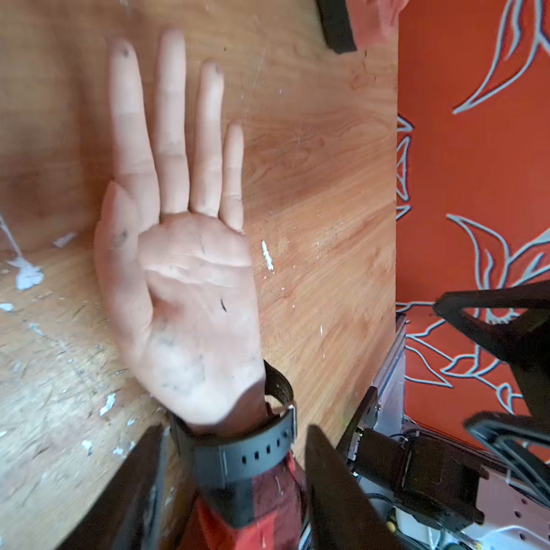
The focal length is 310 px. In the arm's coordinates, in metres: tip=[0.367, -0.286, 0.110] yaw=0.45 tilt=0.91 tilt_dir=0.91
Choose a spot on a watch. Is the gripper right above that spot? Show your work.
Watch: pixel (222, 463)
Spot straight below the gripper: (93, 359)
Offset right in the image ≈ 0.036 m
Offset up in the image ≈ -0.046 m
Image right, in the arm's axes = (cos(yaw), sin(yaw)) = (cos(0.45), sin(0.45)) = (0.900, 0.435)
Image up, in the arm's axes = (-sin(yaw), cos(yaw)) = (-0.435, 0.900)
Move = offset right · image right + offset up · image up = 0.036 · (0.900, 0.435) + (-0.046) · (-0.435, 0.900) = (0.052, -0.026) m
New position = tip + move = (0.367, -0.286) + (0.052, -0.026) = (0.419, -0.312) m
Distance to move = √(0.052² + (-0.026)²) = 0.058 m
Lined up (within 0.02 m)? 0.058 ≥ 0.02, so no
